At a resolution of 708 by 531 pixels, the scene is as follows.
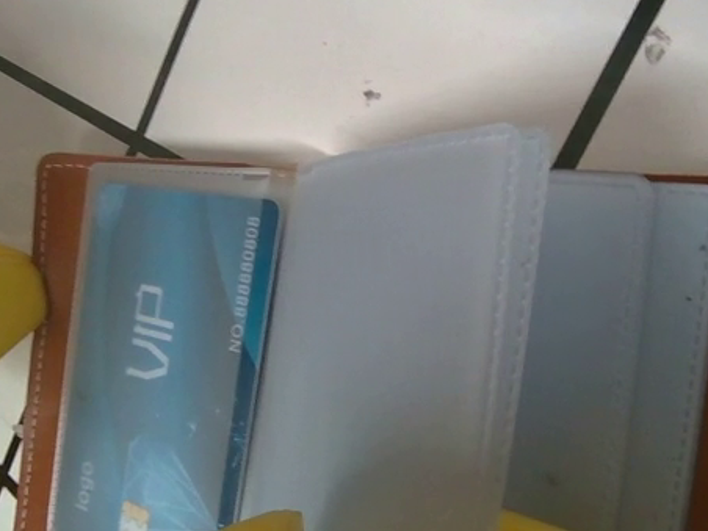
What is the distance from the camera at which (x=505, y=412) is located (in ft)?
0.269

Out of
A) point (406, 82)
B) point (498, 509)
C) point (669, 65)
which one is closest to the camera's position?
point (498, 509)

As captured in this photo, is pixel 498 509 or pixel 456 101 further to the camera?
pixel 456 101

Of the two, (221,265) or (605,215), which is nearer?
(605,215)

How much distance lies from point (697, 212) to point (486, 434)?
46 millimetres

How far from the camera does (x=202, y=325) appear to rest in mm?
124

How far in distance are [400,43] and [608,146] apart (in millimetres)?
46

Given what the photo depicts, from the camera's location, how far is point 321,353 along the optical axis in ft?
0.335

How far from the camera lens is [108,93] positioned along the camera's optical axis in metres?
0.164

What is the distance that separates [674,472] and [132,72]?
149mm

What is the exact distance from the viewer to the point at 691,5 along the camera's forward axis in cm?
10.0

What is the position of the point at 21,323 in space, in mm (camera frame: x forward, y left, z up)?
(148, 79, -14)

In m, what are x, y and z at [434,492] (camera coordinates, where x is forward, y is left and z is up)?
(0.083, -0.011, -0.031)

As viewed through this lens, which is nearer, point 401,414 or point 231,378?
point 401,414

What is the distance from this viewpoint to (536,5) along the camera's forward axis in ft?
0.369

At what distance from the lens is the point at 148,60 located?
15.9 centimetres

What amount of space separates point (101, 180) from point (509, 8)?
9.5 cm

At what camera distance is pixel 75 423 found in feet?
0.459

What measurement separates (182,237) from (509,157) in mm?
74

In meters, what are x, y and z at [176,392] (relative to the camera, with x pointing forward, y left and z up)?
(0.125, 0.036, -0.026)

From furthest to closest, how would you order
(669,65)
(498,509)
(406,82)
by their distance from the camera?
(406,82), (669,65), (498,509)

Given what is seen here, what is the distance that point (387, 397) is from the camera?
0.296 ft

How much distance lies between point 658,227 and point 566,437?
3.5 centimetres
